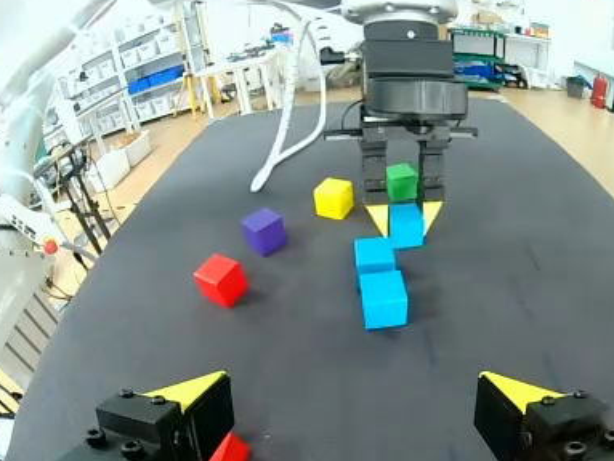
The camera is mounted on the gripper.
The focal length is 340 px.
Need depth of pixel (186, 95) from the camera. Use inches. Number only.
163.2

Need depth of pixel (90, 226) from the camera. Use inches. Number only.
58.0

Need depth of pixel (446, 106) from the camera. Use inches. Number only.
7.6

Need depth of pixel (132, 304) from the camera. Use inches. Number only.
11.9

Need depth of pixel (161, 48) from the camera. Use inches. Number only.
147.9

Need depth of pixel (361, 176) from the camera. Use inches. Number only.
16.6

